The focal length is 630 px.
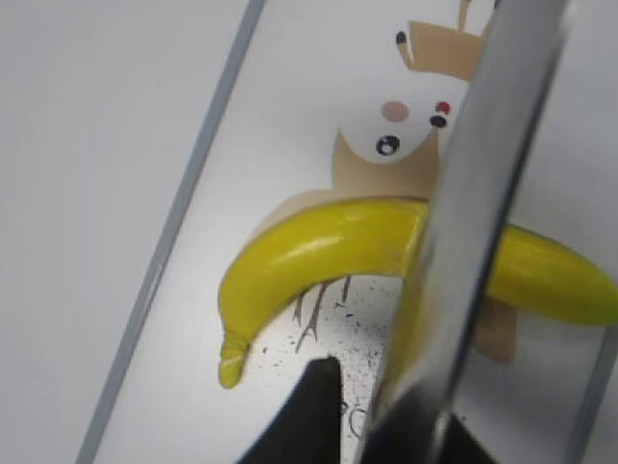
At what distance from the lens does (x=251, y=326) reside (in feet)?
0.953

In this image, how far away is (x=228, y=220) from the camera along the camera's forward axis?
31.5cm

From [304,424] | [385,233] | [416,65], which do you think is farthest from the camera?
[416,65]

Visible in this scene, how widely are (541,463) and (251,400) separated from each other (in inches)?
5.45

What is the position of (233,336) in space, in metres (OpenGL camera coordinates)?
(-0.035, -0.048, -0.295)

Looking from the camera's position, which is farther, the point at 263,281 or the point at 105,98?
the point at 105,98

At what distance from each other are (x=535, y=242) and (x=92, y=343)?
0.218 metres

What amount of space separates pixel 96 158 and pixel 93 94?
32 millimetres

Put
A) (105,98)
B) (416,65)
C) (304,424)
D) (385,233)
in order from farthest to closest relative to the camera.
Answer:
1. (105,98)
2. (416,65)
3. (385,233)
4. (304,424)

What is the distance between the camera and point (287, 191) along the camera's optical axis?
31.1 centimetres

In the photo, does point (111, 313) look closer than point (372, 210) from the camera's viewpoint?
No

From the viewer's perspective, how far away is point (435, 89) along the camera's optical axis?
11.96 inches

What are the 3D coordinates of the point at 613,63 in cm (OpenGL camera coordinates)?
(14.5, 8.0, -29.7)

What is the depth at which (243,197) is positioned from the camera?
1.031 feet

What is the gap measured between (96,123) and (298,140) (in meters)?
0.103

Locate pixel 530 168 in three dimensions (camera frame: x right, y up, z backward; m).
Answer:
(0.106, 0.030, -0.299)

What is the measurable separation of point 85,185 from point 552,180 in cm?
22.9

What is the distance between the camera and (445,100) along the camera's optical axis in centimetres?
30.3

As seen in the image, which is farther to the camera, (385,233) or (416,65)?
(416,65)

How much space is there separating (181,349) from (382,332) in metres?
0.098

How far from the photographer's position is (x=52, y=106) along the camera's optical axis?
13.10 inches

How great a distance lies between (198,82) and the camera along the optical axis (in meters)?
0.322

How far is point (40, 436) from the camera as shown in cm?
32.4
